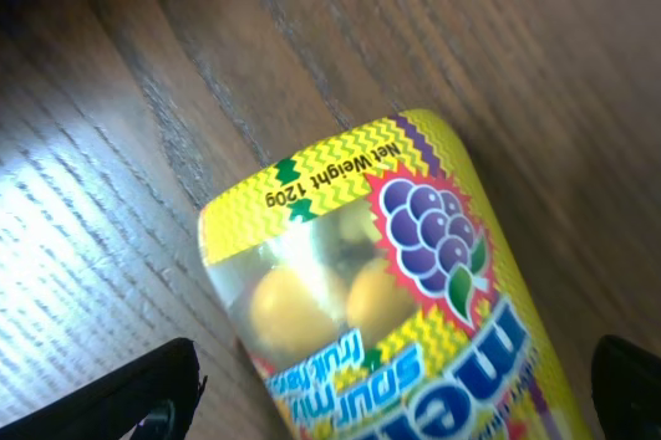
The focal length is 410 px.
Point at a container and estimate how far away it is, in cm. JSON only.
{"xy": [362, 271], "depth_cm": 6.0}
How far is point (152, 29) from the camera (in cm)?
10.6
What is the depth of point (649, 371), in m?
0.075
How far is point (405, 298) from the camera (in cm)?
6.1
